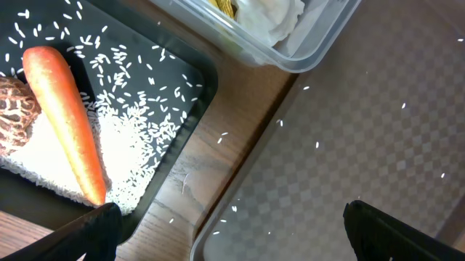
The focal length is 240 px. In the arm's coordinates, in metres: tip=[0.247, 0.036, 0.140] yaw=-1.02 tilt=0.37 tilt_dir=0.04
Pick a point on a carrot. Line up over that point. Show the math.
Carrot: pixel (66, 119)
Going straight down, the gripper lands at: (205, 144)
Offset right in the picture ≈ -0.116 m
Offset up in the picture ≈ 0.028 m
Picture right, in the arm's axes = (cos(yaw), sin(yaw)) = (cos(-1.02), sin(-1.02)) = (0.523, -0.852)
Picture up, in the arm's axes = (-sin(yaw), cos(yaw)) = (0.852, 0.523)
Move = offset right · picture right + offset up · picture up = -0.116 · (0.523, -0.852) + 0.028 · (0.852, 0.523) = (-0.037, 0.113) m
Goal = tip + move = (0.247, 0.036) + (-0.037, 0.113) = (0.210, 0.149) m
Length of the move = √((-0.037)² + 0.113²) = 0.119 m
Lined up to begin with (within 0.02 m)? 0.119 ≥ 0.02, so no
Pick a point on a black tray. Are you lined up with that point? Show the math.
Black tray: pixel (197, 80)
Going straight down, the gripper lands at: (205, 144)
Offset right in the picture ≈ -0.008 m
Offset up in the picture ≈ 0.063 m
Picture right, in the arm's axes = (cos(yaw), sin(yaw)) = (cos(-1.02), sin(-1.02)) = (0.523, -0.852)
Picture up, in the arm's axes = (-sin(yaw), cos(yaw)) = (0.852, 0.523)
Move = offset right · picture right + offset up · picture up = -0.008 · (0.523, -0.852) + 0.063 · (0.852, 0.523) = (0.049, 0.040) m
Goal = tip + move = (0.247, 0.036) + (0.049, 0.040) = (0.296, 0.076) m
Length of the move = √(0.049² + 0.040²) = 0.063 m
Lined up (within 0.02 m)? 0.063 ≥ 0.02, so no
